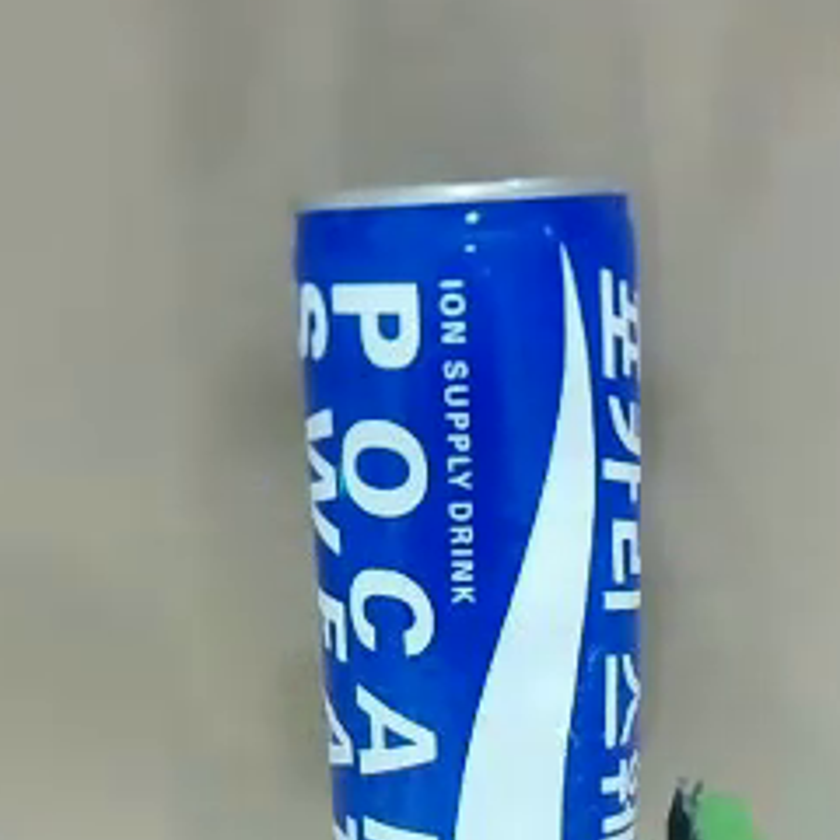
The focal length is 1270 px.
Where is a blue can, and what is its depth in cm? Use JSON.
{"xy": [467, 313], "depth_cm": 17.0}
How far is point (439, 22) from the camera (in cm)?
21.4
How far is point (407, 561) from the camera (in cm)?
18.1
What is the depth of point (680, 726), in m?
0.234
